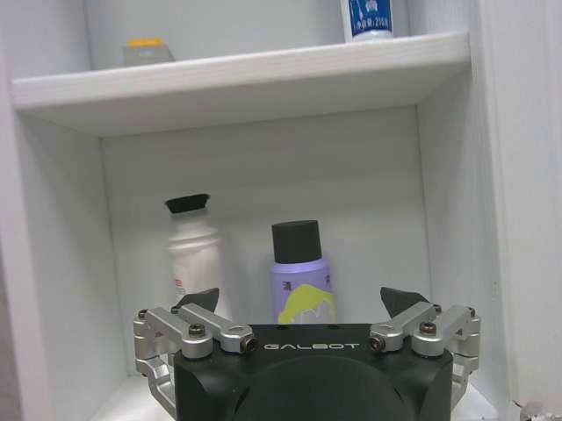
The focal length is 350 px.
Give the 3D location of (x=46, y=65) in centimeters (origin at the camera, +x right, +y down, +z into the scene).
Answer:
(-15.9, -10.1, 23.1)

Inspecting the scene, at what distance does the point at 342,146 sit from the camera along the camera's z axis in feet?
0.943

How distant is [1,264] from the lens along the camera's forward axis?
0.201 m

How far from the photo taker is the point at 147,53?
0.250 metres

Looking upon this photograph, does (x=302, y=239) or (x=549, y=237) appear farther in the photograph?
(x=302, y=239)

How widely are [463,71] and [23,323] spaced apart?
0.297m

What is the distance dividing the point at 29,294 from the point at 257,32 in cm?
25.1

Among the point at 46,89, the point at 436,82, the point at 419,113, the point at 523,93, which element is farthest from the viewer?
the point at 419,113

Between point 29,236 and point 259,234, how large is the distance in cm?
15.9

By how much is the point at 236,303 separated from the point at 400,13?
0.893ft

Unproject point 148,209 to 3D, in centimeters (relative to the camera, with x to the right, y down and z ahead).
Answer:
(-11.4, -0.5, 29.4)

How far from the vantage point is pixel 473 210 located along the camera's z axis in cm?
20.4

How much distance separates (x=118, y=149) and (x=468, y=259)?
11.00 inches

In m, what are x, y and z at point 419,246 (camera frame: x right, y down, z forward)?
(0.115, 0.027, 0.289)

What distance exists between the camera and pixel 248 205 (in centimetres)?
29.2

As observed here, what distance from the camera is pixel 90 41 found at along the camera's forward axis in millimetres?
289

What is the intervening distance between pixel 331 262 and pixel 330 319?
6.3cm

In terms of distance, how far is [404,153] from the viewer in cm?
28.6

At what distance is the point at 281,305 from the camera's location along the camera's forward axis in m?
0.238

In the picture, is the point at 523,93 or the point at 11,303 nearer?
the point at 523,93

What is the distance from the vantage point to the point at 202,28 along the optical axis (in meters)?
0.286

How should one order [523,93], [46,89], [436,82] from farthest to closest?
[436,82] > [46,89] > [523,93]
